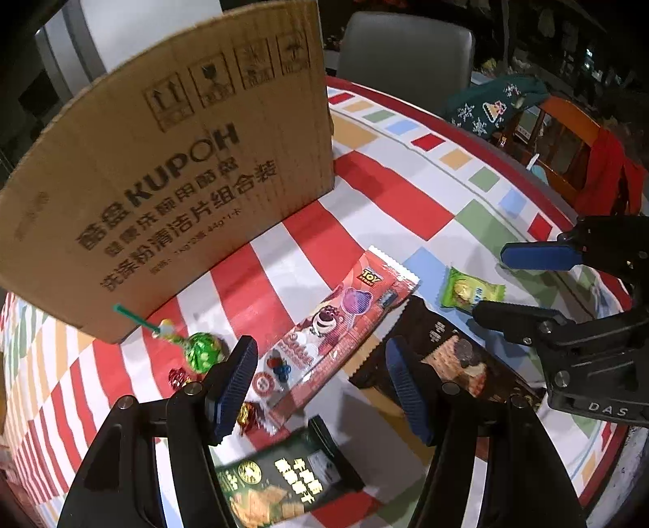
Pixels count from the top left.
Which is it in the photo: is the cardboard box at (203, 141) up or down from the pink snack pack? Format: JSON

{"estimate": "up"}

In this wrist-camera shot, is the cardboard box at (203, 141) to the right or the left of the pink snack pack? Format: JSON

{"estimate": "left"}

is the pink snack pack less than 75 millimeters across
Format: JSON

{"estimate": true}

